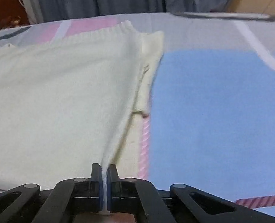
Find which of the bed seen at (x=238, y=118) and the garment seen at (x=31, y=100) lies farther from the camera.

the garment

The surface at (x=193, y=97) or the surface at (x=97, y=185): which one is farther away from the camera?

the surface at (x=193, y=97)

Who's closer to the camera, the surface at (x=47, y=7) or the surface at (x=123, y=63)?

the surface at (x=123, y=63)

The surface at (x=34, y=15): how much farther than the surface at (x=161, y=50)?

~94.5 centimeters

